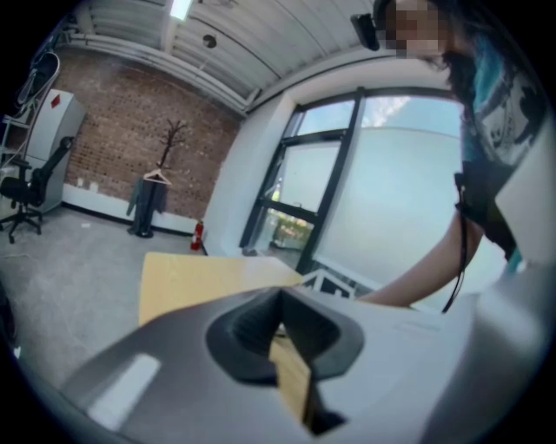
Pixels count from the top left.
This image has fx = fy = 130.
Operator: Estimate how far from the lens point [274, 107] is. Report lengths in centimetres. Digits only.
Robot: 145.9
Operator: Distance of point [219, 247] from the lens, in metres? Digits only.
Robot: 1.503
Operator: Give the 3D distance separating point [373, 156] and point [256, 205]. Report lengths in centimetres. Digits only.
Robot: 137.2
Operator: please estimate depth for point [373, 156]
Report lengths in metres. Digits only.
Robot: 0.882
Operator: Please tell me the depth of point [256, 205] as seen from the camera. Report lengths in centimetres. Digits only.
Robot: 166.7
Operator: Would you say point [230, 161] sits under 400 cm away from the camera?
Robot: yes
